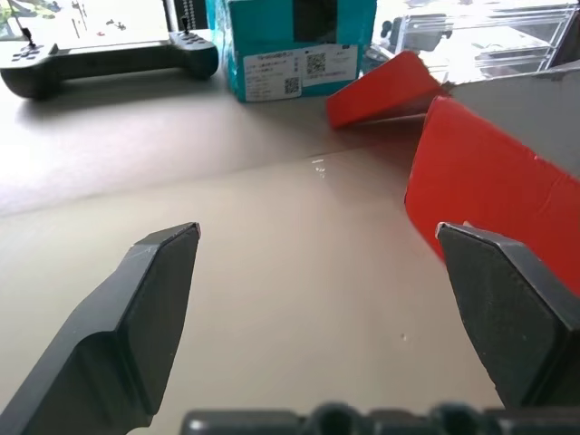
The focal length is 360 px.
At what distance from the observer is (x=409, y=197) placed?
0.812 ft

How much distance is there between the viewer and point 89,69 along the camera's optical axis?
378 millimetres

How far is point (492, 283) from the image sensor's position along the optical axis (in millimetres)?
79

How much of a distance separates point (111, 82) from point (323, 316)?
382mm

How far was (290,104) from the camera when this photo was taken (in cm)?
37.0

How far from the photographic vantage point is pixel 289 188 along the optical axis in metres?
0.266

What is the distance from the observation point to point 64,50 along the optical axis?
0.380 meters

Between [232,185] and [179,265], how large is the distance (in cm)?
18.5

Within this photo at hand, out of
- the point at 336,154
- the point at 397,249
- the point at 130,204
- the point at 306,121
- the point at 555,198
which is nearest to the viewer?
the point at 555,198

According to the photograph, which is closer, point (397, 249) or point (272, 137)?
point (397, 249)

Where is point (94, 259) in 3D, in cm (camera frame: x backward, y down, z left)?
(-21.5, 2.5, 11.8)

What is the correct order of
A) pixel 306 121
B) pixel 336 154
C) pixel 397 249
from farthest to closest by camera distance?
pixel 306 121 > pixel 336 154 > pixel 397 249

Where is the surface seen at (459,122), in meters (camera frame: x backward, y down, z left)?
(-0.198, -0.054, -0.094)

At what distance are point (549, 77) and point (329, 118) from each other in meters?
0.171

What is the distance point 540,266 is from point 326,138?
0.856ft

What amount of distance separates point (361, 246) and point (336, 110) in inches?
5.88

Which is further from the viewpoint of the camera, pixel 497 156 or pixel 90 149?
pixel 90 149

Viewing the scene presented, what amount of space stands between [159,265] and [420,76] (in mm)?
207

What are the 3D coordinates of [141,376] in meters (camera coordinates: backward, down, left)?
(-0.067, 0.030, 0.028)

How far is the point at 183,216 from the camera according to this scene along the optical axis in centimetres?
24.4

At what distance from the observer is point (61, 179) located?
0.903 ft

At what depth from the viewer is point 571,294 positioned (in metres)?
0.066

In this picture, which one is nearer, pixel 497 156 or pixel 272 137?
pixel 497 156
